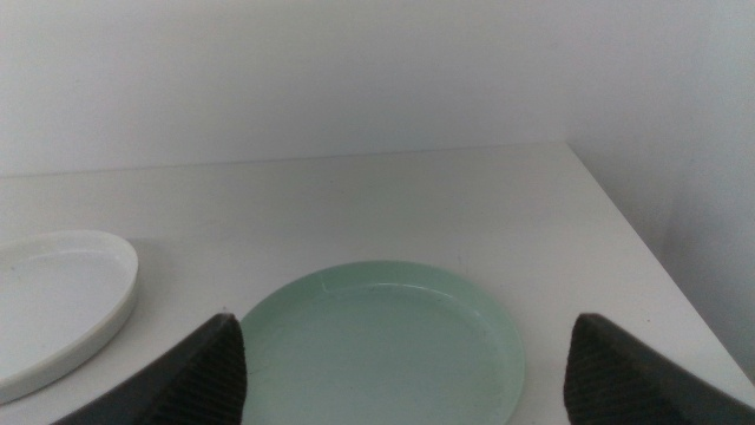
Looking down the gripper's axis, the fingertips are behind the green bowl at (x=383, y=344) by 0.21 meters.
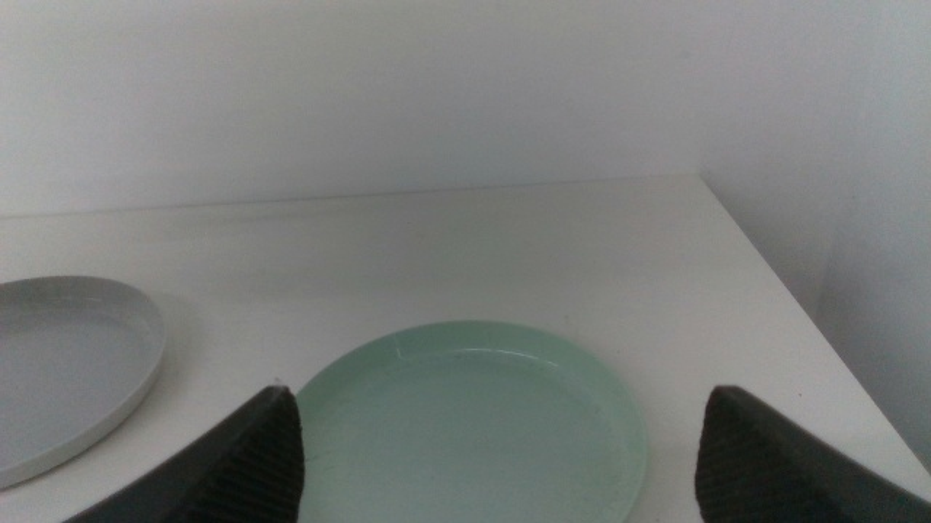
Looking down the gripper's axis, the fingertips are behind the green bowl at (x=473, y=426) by 0.21 meters.
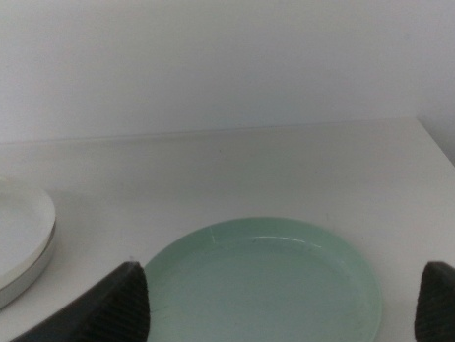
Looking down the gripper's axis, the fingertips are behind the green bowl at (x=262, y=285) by 0.21 meters.
